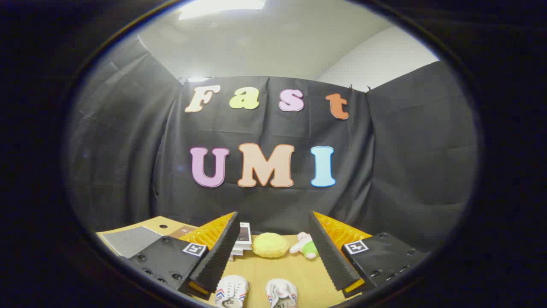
**What's the camera depth reading for point 248,104 in centimetres?**
Around 107.4 centimetres

**So how far is point 216,139 from the small plush toy at 304,247 in centimetres?**
Around 100.2 centimetres

**I want the depth gap: how far behind the small plush toy at 304,247 is point 293,119 in centimetres?**
Around 54.5 centimetres

**distance from camera to point 242,60 in centimetres?**
Around 182.0 centimetres

**Checking: how far is point 242,60 from point 201,125 in centimetres?**
Around 184.5 centimetres

